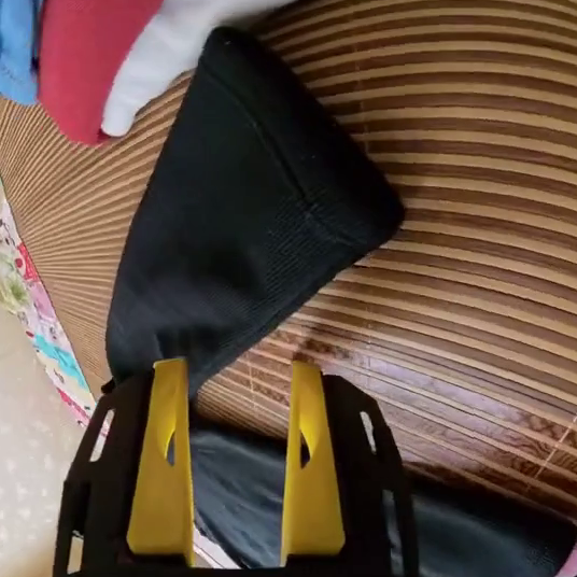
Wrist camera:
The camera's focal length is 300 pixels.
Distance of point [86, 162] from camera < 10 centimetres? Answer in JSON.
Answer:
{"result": false}
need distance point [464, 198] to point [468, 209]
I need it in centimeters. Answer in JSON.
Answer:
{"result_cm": 0.4}
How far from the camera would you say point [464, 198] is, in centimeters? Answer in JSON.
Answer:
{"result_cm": 10.3}
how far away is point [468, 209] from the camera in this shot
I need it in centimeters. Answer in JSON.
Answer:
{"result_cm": 10.3}
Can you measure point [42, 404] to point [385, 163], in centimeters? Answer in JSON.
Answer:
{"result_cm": 166.5}
